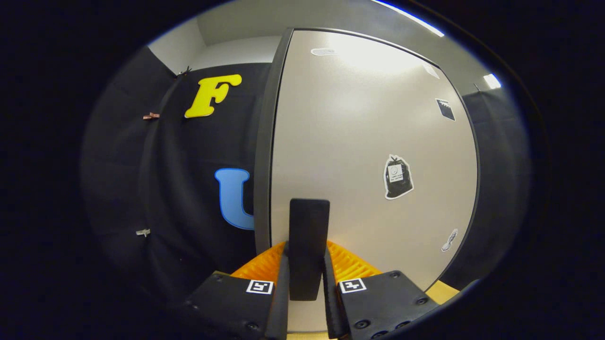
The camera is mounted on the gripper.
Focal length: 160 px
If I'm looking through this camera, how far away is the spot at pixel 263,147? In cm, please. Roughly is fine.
I'd estimate 13cm.
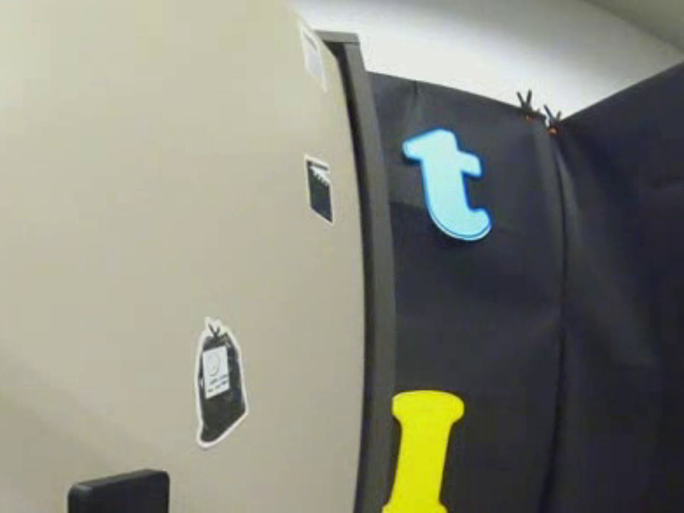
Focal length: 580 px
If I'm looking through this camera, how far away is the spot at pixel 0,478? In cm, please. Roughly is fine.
I'd estimate 10cm.
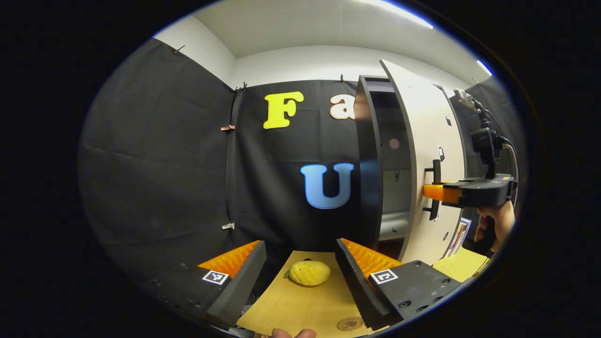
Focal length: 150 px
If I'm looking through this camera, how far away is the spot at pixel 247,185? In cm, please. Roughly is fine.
I'd estimate 94cm.
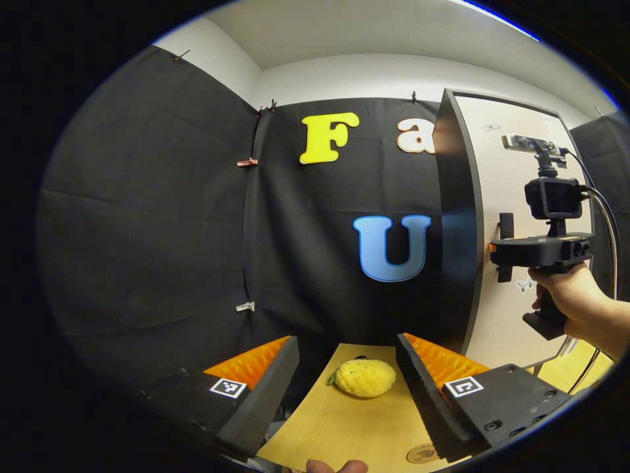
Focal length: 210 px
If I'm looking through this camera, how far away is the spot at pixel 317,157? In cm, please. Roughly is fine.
I'd estimate 90cm.
